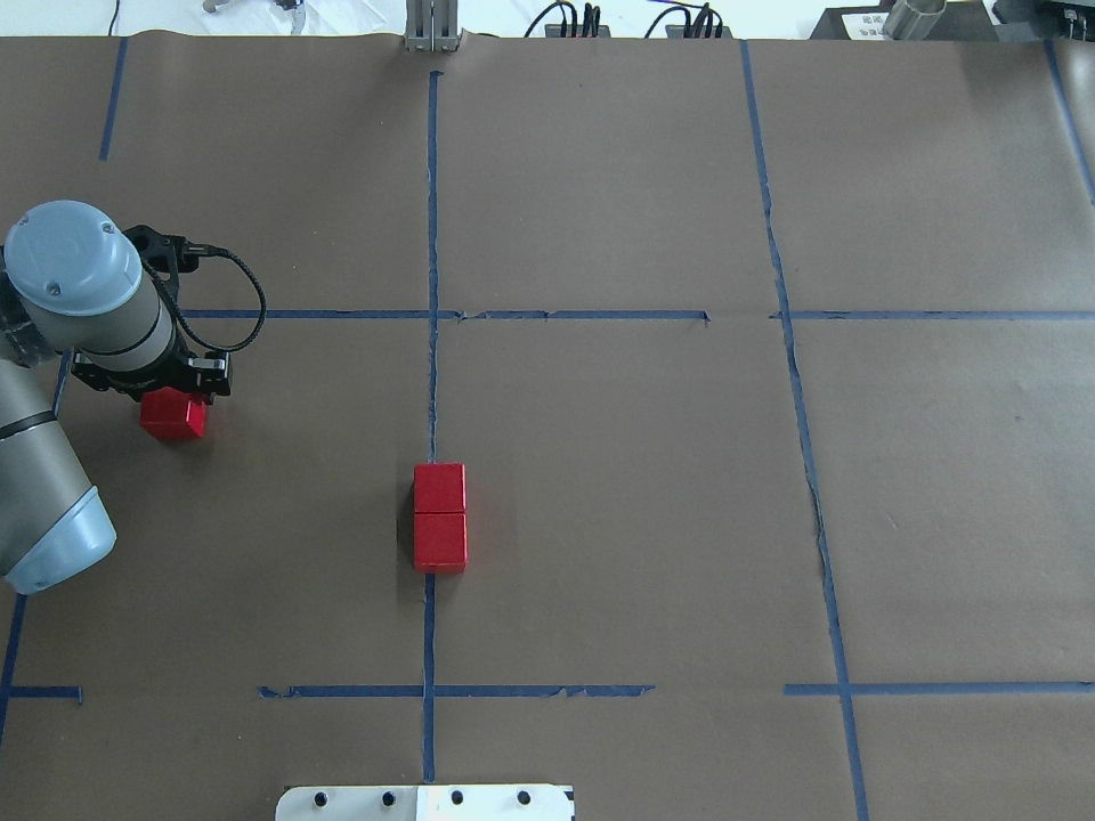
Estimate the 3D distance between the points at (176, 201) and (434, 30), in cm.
38.3
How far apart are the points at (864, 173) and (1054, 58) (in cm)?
32.7
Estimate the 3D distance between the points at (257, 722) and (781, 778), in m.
0.487
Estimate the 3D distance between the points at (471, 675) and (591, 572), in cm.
15.5
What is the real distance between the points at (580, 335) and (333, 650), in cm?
42.5
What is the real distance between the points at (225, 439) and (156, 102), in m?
0.455
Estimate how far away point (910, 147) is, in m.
0.982
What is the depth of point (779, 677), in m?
0.763
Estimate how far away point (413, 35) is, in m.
1.010
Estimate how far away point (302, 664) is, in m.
0.763
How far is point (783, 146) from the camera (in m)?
0.979
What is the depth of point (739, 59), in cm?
102.9
